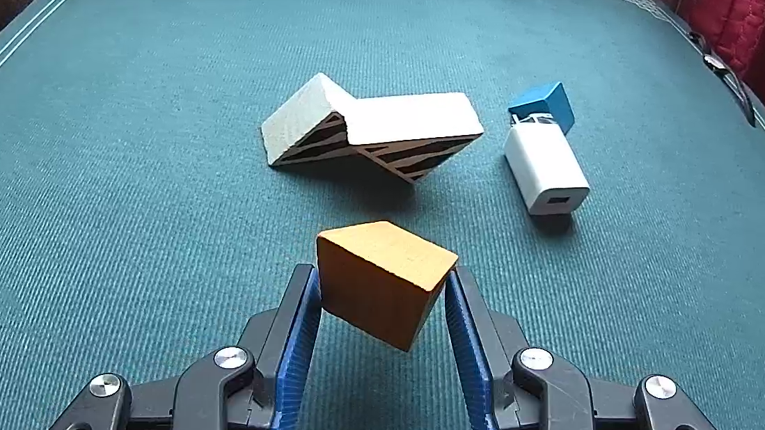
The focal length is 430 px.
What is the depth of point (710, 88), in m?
0.337
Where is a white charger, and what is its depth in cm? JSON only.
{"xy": [551, 181], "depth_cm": 18.2}
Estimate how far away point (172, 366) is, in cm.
12.3
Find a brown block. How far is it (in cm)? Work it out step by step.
Position in the image: (381, 275)
Edges: (316, 244), (432, 304)
Size in pixels = √((432 − 316)² + (304 − 244)²) = 131 px
Actual size ≈ 3.1 cm
Distance = focal length × actual size / size in pixels = 430 × 3.1 / 131 = 10.2 cm
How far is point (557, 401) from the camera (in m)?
0.064
